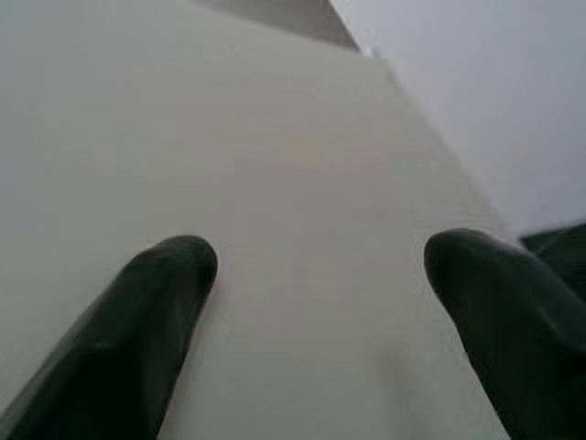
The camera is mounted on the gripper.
Q1. Distance of the point at (200, 291) from the lens? A rough figure will do.
A1. The camera is 0.09 m from the point at (200, 291).

Q2. What's the range from the camera to the point at (514, 419)? A rough figure will do.
A2. I'd estimate 0.07 m.

Q3. Tell me the distance from the viewpoint to the point at (543, 302). A rough figure will do.
A3. 0.06 m.

Q4. Estimate how far from the lens the point at (433, 283) is. A rough figure will do.
A4. Estimated at 0.10 m.

Q5. is the camera less than 0.1 m away from the point at (120, 286)
Write 1 for yes and 0 for no.
A5. 1

Q6. Compare the depth of the point at (129, 293) and the point at (443, 248). Which is farther?
A6. the point at (443, 248)

